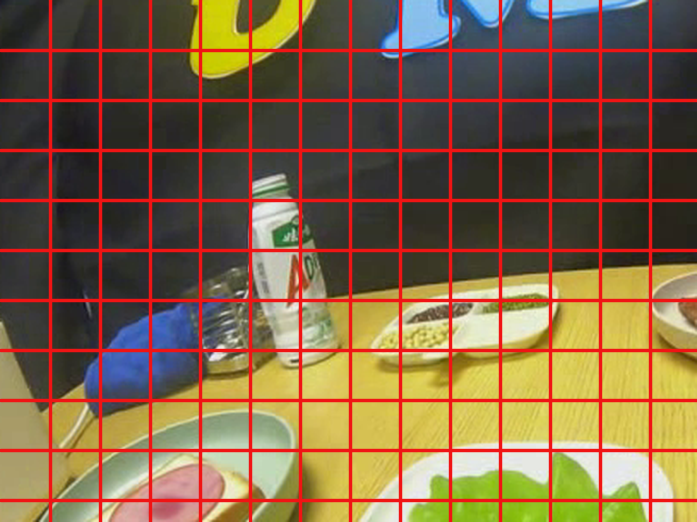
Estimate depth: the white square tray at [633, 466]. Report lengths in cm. 20.5 centimetres
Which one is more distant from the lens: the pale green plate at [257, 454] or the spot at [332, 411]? The spot at [332, 411]
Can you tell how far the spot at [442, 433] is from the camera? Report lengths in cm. 32.0 centimetres
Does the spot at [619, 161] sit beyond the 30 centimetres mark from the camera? Yes
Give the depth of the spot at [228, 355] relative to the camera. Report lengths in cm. 59.4 centimetres
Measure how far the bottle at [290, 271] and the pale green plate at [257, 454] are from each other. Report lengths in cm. 23.1 centimetres
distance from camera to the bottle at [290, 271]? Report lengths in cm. 54.0 centimetres
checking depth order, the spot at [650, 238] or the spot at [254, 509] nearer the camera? The spot at [254, 509]
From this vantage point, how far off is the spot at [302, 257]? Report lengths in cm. 54.8 centimetres
